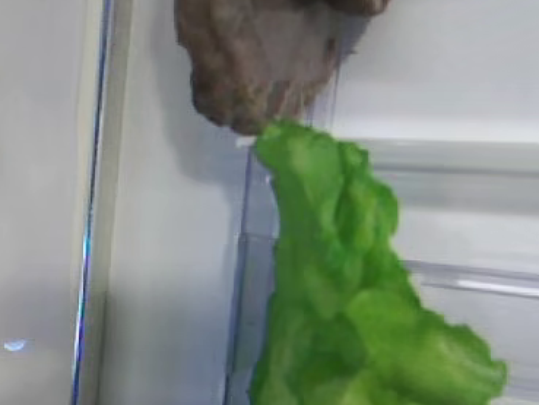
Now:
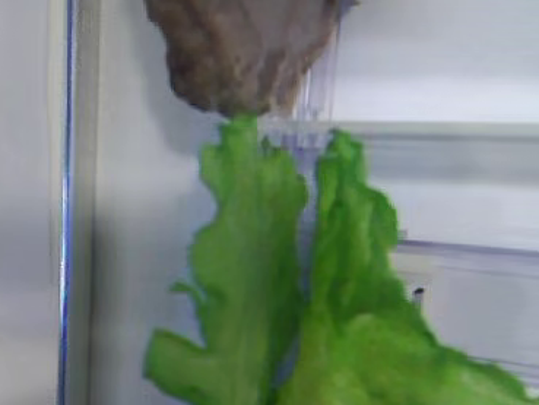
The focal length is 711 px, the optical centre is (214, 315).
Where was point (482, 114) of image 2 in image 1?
[463, 150]
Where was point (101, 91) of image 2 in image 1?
[125, 121]
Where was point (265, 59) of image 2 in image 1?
[273, 84]
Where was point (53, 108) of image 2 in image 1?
[80, 135]
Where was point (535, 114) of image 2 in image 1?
[509, 151]
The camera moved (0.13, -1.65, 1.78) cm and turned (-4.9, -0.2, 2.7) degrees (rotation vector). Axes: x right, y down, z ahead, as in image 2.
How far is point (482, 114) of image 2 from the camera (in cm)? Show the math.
Match in image 1: (463, 150)
Lens distortion: small
Corrected for the turn = (463, 150) rotated by (4.9, 0.2, -2.7) degrees = (462, 72)
Disparity in y = 72 - 114 = -42 px
Pixels from centre = 72 - 315 = -243 px
Depth = (focal length · move down - pixels from centre · move ahead) / disparity = (711 · (-1.65) - (-243) · 1.78) / (-42) = (-1173.15 - (-432.54)) / (-42) = -740.61 / (-42) = 17.6 cm
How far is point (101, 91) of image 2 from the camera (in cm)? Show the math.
Match in image 1: (125, 121)
Lens distortion: small
Corrected for the turn = (125, 121) rotated by (4.9, 0.2, -2.7) degrees = (114, 59)
Disparity in y = 59 - 91 = -32 px
Pixels from centre = 59 - 315 = -256 px
Depth = (focal length · move down - pixels from centre · move ahead) / disparity = (711 · (-1.65) - (-256) · 1.78) / (-32) = (-1173.15 - (-455.68)) / (-32) = -717.47 / (-32) = 22.4 cm
